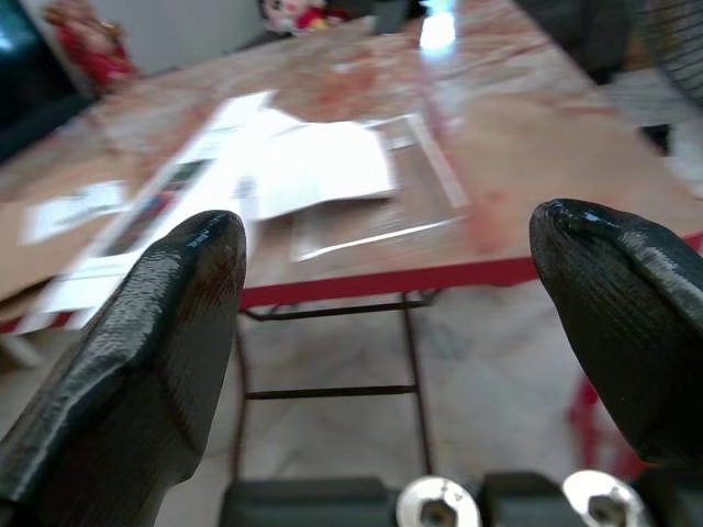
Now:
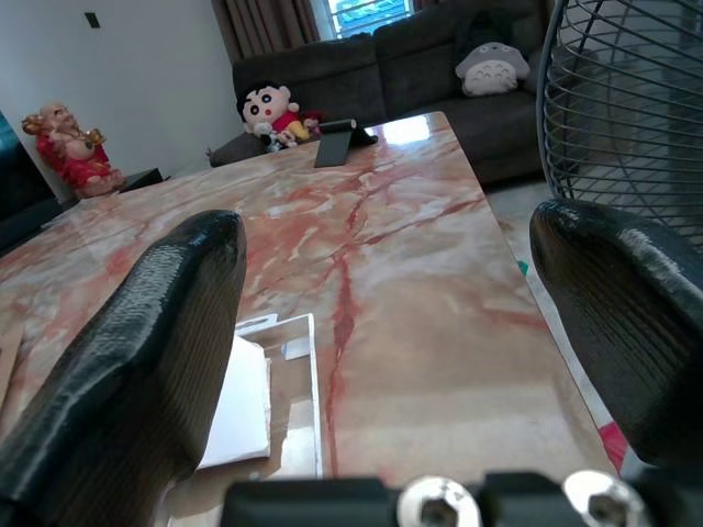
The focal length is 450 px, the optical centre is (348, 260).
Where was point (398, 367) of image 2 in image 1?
[492, 144]
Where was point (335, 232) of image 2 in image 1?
[408, 75]
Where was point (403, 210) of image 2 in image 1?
[471, 56]
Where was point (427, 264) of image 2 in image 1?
[503, 87]
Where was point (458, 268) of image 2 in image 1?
[532, 87]
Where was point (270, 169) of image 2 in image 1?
[323, 41]
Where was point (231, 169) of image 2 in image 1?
[279, 45]
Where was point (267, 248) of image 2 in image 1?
[344, 91]
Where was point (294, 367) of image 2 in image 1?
[403, 151]
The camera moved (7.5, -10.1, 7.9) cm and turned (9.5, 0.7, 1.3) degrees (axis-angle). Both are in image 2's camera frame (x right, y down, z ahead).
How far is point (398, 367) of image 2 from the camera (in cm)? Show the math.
Same point in image 1: (492, 144)
Lens distortion: small
With the camera's turn undone = (492, 144) rotated by (-9.5, -0.7, -1.3) degrees = (480, 218)
Disparity in y = 218 - 367 = -149 px
Pixels from centre = 218 - 260 = -42 px
Depth = (focal length * move down - pixels from centre * move ahead) / disparity = (450 * (-10.1) - (-42) * 7.9) / (-149) = (-4545 - (-331.8)) / (-149) = -4213.2 / (-149) = 28.3 cm
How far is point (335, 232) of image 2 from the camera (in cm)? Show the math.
Same point in image 1: (408, 75)
Lens distortion: small
With the camera's turn undone = (408, 75) rotated by (-9.5, -0.7, -1.3) degrees = (396, 156)
Disparity in y = 156 - 232 = -76 px
Pixels from centre = 156 - 260 = -104 px
Depth = (focal length * move down - pixels from centre * move ahead) / disparity = (450 * (-10.1) - (-104) * 7.9) / (-76) = (-4545 - (-821.6)) / (-76) = -3723.4 / (-76) = 49.0 cm
